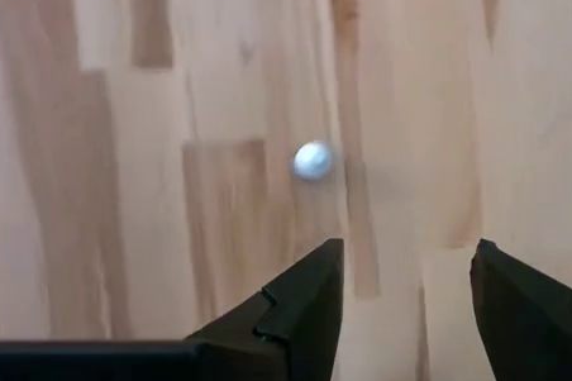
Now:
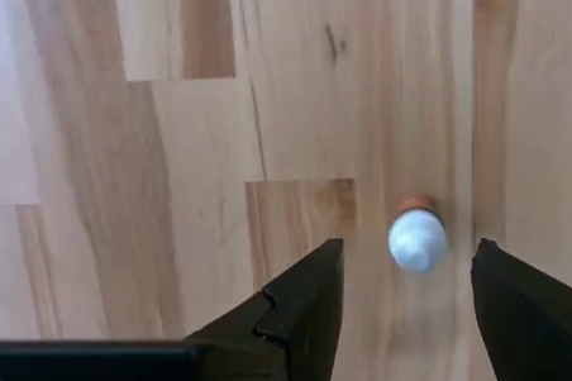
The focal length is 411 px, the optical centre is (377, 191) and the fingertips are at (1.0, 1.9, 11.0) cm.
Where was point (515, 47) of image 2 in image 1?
[360, 62]
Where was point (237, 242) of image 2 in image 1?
[173, 190]
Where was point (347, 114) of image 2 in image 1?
[256, 97]
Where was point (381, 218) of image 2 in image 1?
[283, 164]
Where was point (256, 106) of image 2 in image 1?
[190, 91]
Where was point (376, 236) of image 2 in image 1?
[281, 176]
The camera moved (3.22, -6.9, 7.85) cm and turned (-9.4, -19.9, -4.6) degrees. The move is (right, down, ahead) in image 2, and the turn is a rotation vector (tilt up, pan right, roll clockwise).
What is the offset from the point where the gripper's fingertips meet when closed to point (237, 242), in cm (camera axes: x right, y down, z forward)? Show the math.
Match in image 1: (173, 190)
Lens distortion: small
With the camera's turn undone = (173, 190) rotated by (9.4, 19.9, 4.6) degrees = (332, 115)
Parallax in y = 115 − 242 = -127 px
Pixels from centre = 115 − 191 = -76 px
Depth = (focal length × move down − pixels from centre × move ahead) / parallax = (411 × (-6.9) − (-76) × 7.85) / (-127) = (-2835.9 − (-596.6)) / (-127) = -2239.3 / (-127) = 17.6 cm
Right of the camera = (x − centre x) × depth / focal length = (237 − 377) × 17.6 / 411 = -6.0 cm
Down from the camera = (y − centre y) × depth / focal length = (242 − 191) × 17.6 / 411 = 2.2 cm
Offset = (right, down, depth) − fingertips = (-6.0, 2.2, 17.6) − (1.0, 1.9, 11.0) = (-7.0, 0.3, 6.6) cm
Between the fingers? no
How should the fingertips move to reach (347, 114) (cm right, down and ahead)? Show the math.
Match in image 1: (256, 97)
Lens distortion: small
With the camera's turn undone = (256, 97) rotated by (9.4, 19.9, 4.6) degrees = (411, 23)
Parallax in y = 23 − 114 = -91 px
Pixels from centre = 23 − 191 = -168 px
Depth = (focal length × move down − pixels from centre × move ahead) / parallax = (411 × (-6.9) − (-168) × 7.85) / (-91) = (-2835.9 − (-1318.8)) / (-91) = -1517.1 / (-91) = 16.7 cm
Right of the camera = (x − centre x) × depth / focal length = (347 − 377) × 16.7 / 411 = -1.2 cm
Down from the camera = (y − centre y) × depth / focal length = (114 − 191) × 16.7 / 411 = -3.1 cm
Offset = (right, down, depth) − fingertips = (-1.2, -3.1, 16.7) − (1.0, 1.9, 11.0) = (-2.2, -5.0, 5.7) cm
Between the fingers? no
